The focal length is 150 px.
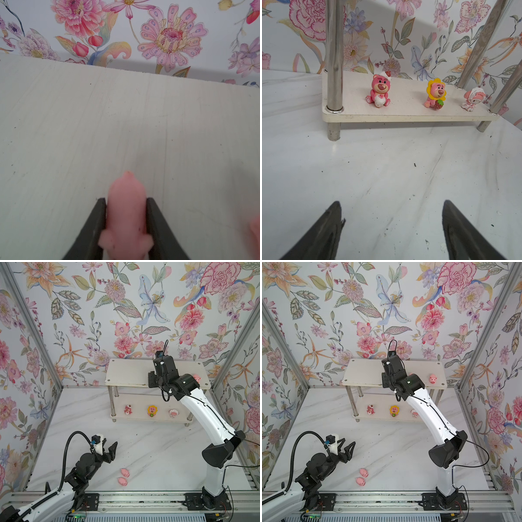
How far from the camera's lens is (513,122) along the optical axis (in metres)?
0.67

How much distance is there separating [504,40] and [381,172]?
2.726 feet

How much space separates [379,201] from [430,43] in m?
0.67

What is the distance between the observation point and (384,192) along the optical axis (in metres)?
0.24

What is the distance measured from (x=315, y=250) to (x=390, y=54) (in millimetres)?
644

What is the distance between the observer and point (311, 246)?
0.205 ft

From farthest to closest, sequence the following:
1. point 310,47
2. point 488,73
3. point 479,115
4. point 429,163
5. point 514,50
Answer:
point 488,73 > point 514,50 > point 310,47 > point 479,115 > point 429,163

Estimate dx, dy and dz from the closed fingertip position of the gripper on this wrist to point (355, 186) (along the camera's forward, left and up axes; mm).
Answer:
(140, 57, -35)

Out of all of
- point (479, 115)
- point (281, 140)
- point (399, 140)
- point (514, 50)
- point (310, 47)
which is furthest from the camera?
point (514, 50)

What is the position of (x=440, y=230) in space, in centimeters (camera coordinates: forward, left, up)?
(21.9, -7.2, -13.9)

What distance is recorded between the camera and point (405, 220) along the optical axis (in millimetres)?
217

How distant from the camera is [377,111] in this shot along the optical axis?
11.44 inches

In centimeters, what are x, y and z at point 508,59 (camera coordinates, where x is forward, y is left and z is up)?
(66.9, -54.3, 30.9)

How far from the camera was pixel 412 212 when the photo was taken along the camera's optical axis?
22.8 cm

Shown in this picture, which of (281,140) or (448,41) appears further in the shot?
(448,41)

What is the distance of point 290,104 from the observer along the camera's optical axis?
1.112 ft

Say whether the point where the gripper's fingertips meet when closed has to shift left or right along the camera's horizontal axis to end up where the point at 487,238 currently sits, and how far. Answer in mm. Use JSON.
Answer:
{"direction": "right", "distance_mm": 149}

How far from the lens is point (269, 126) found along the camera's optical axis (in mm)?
277

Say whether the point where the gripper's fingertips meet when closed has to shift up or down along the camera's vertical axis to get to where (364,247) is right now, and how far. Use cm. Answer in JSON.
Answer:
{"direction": "down", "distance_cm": 8.6}

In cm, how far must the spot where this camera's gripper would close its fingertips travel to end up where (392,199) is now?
15.0

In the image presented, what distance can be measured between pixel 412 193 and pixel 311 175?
0.541 feet

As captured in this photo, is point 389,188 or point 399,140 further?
point 399,140

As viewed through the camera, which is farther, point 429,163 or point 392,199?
point 429,163

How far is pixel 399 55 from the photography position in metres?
0.63

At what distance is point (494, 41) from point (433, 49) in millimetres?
320

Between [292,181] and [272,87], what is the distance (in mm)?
277

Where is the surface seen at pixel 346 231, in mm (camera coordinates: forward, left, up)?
(188, 58, -120)
